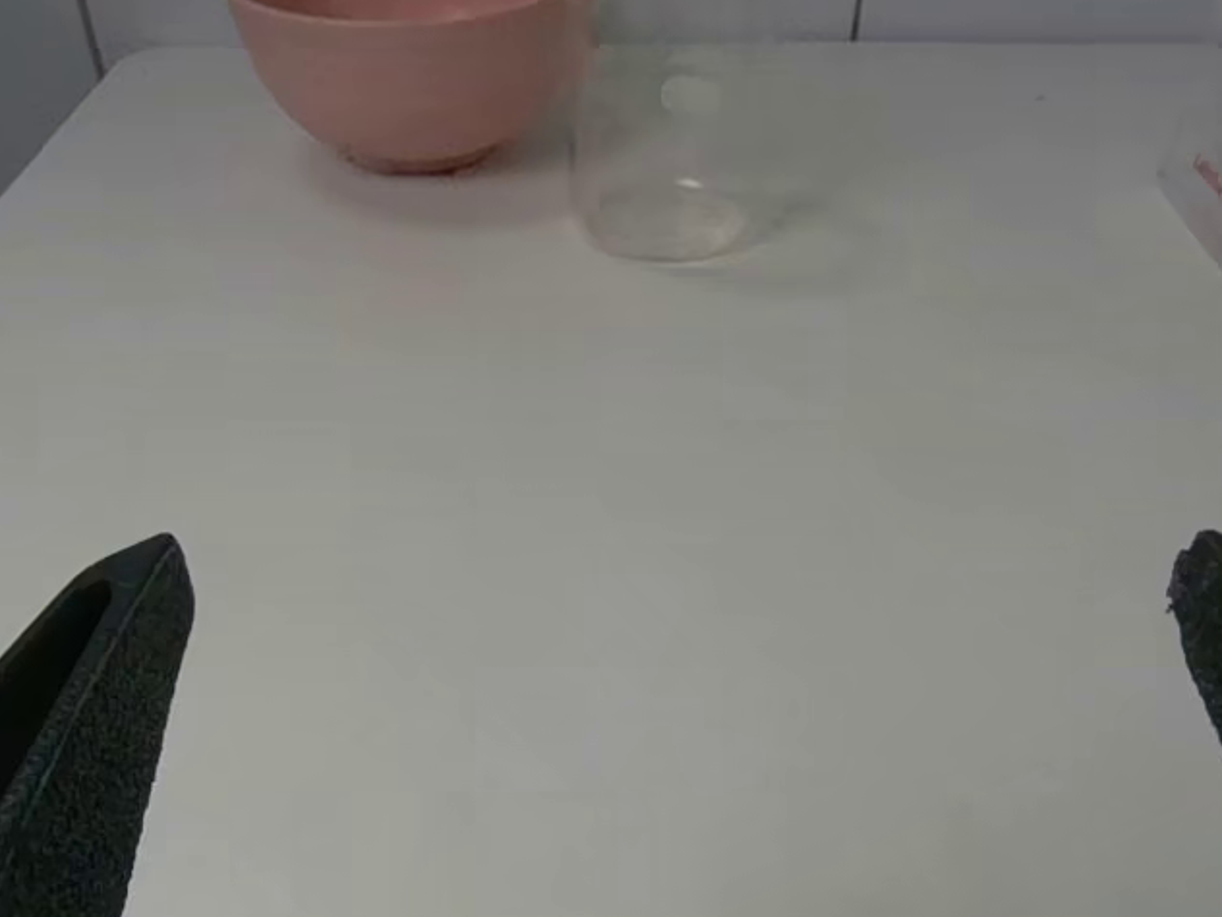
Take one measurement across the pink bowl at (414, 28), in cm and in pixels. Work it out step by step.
True size ≈ 13.3 cm
Edge pixels: (248, 48), (582, 48)
Size in the image = 582 − 248 = 334 px
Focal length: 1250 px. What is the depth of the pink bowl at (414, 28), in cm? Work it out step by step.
Distance = focal length × true size ÷ size in the image = 1250 × 13.3 ÷ 334 = 49.8 cm
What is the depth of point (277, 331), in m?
0.442
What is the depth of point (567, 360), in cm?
42.3
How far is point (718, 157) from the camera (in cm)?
49.4
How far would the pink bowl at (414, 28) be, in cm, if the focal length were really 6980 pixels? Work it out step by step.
Distance = focal length × true size ÷ size in the image = 6980 × 13.3 ÷ 334 = 277.9 cm
